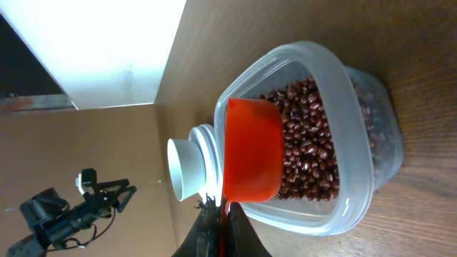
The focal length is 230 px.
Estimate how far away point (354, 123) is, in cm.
10.6
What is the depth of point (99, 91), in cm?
94.7
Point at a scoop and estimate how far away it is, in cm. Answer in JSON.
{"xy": [254, 135], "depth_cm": 10.9}
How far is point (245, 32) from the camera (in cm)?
31.2
